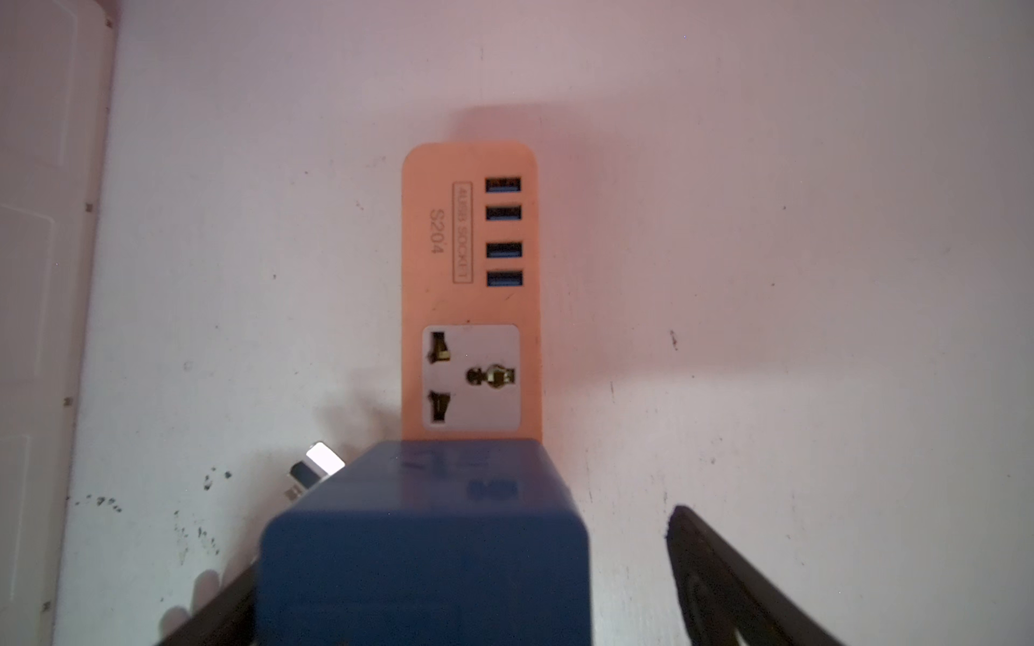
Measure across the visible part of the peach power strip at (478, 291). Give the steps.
True size ≈ 4.4 cm
Edge pixels: (402, 291), (538, 291)
Size in pixels = 538 − 402 = 136 px
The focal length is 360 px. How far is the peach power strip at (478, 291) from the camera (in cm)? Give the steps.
Depth = focal length × true size / size in pixels = 360 × 4.4 / 136 = 11.6 cm
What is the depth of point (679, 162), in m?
0.160
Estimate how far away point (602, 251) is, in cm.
15.8
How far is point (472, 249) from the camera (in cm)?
11.8
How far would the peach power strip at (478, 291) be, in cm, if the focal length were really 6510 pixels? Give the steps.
Depth = focal length × true size / size in pixels = 6510 × 4.4 / 136 = 210.6 cm
